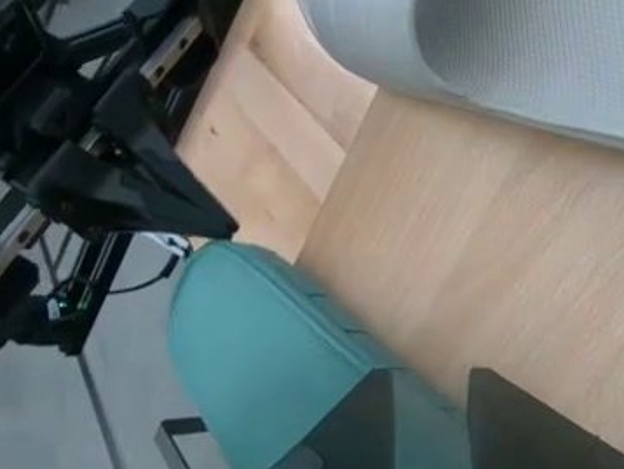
**Question:** How much left-right adjustment before the fingers are lined up with the slide at (248, 356)? Answer in a sentence.
**Answer:** It's 68 mm left.

**Question:** How far ahead of your fingertips is the slide at (248, 356), counting only the way the gripper faces? Tell me briefly.
**Answer:** Approximately 116 mm.

